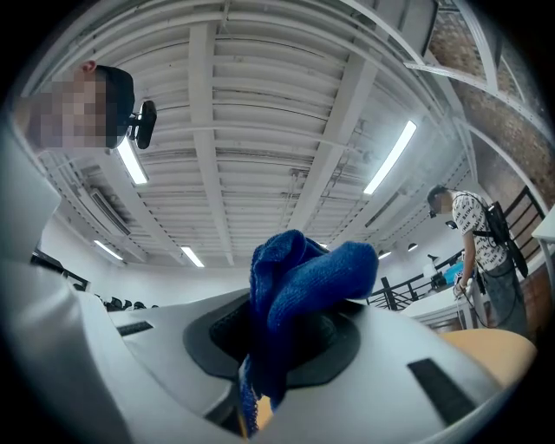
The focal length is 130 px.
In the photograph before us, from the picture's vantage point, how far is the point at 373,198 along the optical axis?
8.591 feet

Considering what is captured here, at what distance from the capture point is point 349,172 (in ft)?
6.890

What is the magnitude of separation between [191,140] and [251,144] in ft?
2.633

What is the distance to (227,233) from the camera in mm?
2877

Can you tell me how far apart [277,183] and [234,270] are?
124.69 inches

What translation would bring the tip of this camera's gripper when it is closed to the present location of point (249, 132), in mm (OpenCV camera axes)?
(-334, -1155, 1322)

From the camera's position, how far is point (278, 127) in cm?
143.7

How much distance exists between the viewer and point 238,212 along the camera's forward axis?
8.379 feet

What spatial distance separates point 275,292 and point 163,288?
5.196 metres

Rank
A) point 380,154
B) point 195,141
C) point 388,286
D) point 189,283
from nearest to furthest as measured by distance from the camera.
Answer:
1. point 195,141
2. point 380,154
3. point 388,286
4. point 189,283

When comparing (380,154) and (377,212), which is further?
(377,212)

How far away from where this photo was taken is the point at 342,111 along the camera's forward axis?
112.5cm

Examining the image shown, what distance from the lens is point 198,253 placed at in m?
3.797

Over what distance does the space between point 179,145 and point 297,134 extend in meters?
1.517

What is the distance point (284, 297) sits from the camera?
0.088m

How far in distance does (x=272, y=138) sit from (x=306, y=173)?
2.656 feet

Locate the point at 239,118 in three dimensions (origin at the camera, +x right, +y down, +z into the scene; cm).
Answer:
(-43.5, -120.6, 127.9)

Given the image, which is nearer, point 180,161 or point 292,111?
point 292,111

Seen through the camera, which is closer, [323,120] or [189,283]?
[323,120]

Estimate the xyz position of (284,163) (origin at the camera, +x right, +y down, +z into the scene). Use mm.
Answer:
(106, -855, 1852)

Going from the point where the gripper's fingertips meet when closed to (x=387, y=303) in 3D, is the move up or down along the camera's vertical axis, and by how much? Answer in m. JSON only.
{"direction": "down", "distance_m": 2.148}

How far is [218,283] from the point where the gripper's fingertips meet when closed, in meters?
4.390

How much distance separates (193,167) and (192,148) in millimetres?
303

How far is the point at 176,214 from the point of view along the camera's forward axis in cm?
238.1

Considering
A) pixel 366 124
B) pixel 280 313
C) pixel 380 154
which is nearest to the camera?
pixel 280 313

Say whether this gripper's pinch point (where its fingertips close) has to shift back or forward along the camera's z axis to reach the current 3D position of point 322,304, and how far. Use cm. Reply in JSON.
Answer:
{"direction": "back", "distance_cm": 1.9}

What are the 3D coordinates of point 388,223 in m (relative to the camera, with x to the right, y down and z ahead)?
(3.558, 0.075, 3.421)
